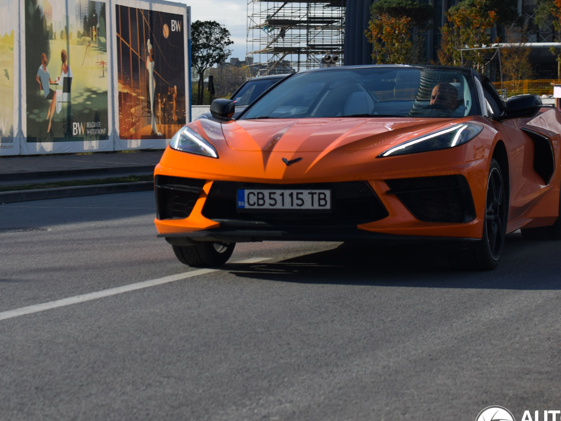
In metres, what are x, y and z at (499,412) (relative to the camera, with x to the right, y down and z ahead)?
(0.72, 0.66, 3.03)

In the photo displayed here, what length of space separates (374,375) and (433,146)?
2.15m

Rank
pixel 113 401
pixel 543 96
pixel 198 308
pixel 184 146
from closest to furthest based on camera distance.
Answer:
1. pixel 113 401
2. pixel 198 308
3. pixel 184 146
4. pixel 543 96

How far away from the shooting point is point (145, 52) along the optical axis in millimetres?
23659

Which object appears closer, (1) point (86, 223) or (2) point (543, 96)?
(1) point (86, 223)

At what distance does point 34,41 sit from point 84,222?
1211cm

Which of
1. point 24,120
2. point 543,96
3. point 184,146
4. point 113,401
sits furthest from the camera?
point 543,96

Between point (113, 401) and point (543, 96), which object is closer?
point (113, 401)

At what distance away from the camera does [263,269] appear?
5961 mm

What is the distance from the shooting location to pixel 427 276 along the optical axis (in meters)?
5.63

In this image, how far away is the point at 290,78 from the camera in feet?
23.0

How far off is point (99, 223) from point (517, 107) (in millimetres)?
4525

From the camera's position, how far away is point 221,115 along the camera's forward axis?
6357mm

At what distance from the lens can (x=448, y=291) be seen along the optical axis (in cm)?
515

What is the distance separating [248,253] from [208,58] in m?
73.9

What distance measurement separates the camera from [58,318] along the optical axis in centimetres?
444

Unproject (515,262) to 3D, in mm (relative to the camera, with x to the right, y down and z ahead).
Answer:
(1623, 358, 6362)

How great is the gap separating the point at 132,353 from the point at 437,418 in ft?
4.45

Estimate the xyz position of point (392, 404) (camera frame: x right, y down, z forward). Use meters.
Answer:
(0.38, 0.65, 3.11)

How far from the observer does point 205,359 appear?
3656 mm

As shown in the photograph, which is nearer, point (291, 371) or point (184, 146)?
point (291, 371)

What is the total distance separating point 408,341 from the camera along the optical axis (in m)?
4.00

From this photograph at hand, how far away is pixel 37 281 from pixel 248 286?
1.29 m
